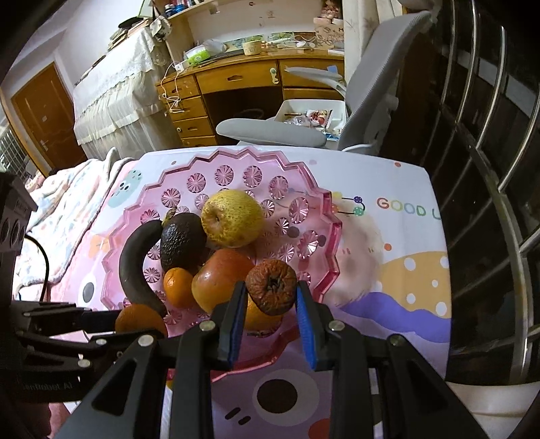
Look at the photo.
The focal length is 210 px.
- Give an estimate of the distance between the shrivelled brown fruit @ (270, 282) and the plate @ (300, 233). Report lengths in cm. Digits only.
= 11.1
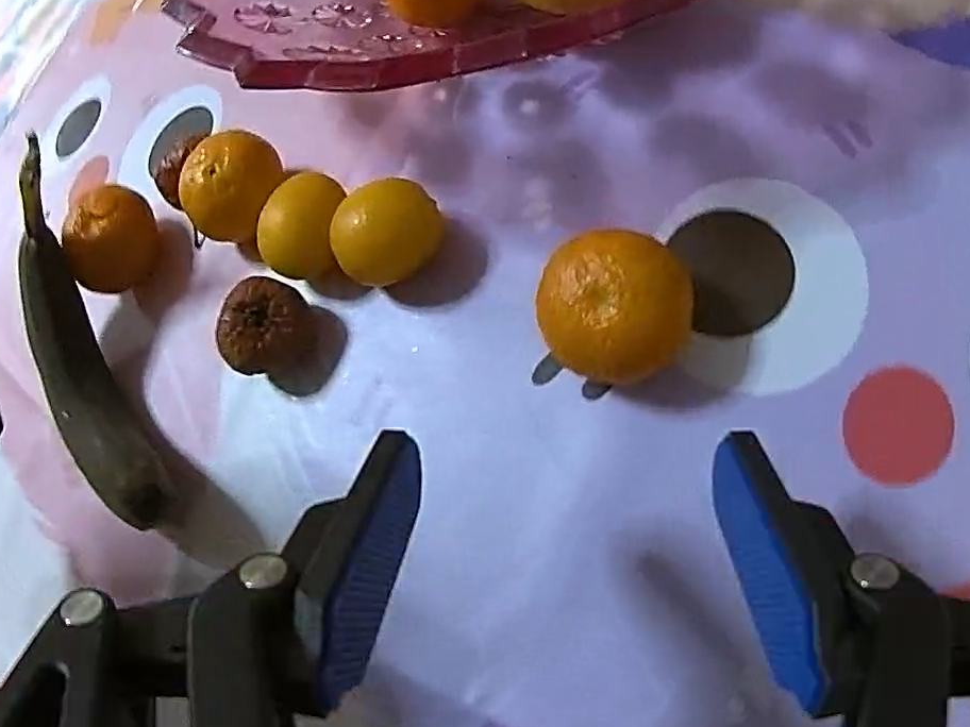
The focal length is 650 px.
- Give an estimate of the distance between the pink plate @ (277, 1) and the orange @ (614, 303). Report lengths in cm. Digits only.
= 18.2
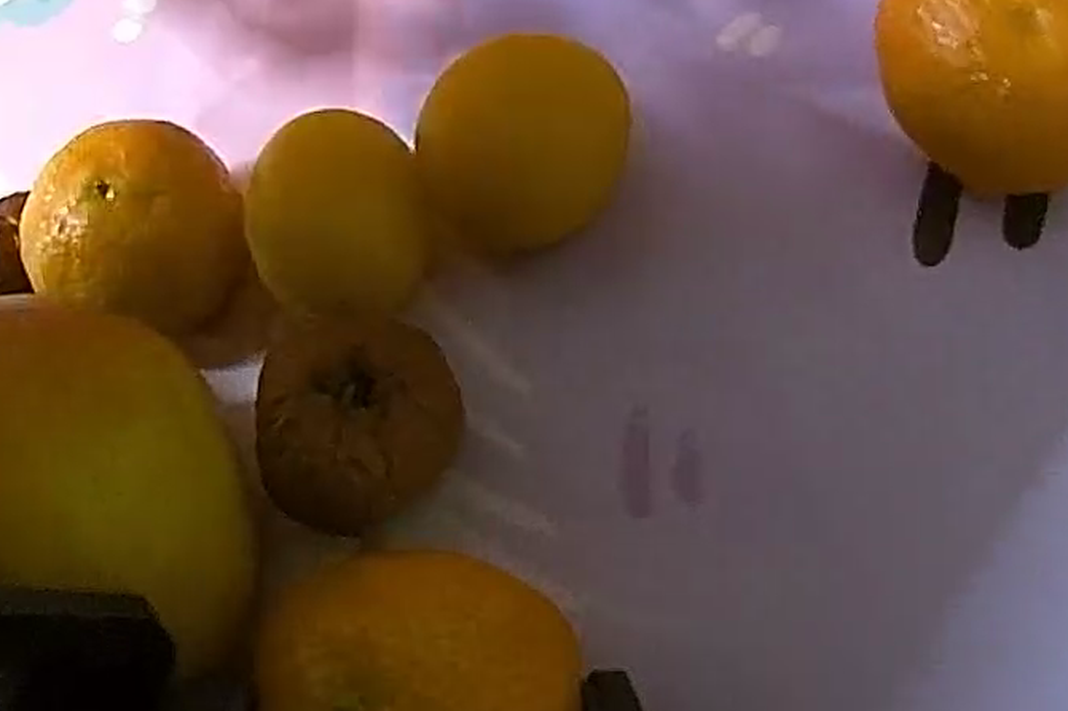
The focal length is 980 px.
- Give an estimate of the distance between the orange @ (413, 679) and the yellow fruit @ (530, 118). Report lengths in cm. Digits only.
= 8.0
